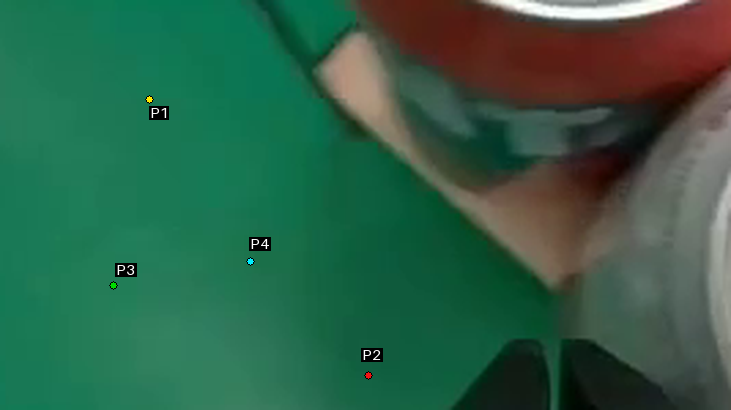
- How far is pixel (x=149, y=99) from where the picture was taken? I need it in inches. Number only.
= 10.9
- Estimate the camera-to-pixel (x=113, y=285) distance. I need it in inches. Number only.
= 10.6
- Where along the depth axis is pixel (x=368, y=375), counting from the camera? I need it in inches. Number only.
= 10.1
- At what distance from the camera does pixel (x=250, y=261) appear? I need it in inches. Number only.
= 10.4
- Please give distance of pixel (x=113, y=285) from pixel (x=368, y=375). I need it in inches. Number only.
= 3.1
